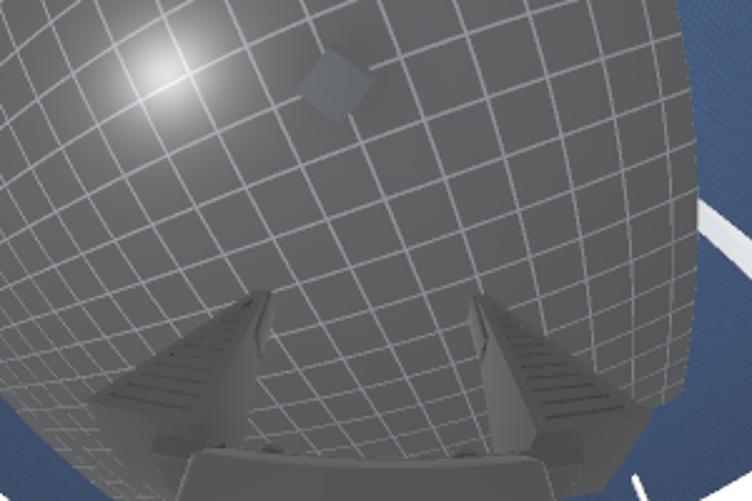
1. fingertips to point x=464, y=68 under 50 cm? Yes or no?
yes
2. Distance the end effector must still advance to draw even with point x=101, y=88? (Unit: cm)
23.9 cm
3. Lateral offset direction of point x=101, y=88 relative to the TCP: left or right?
left
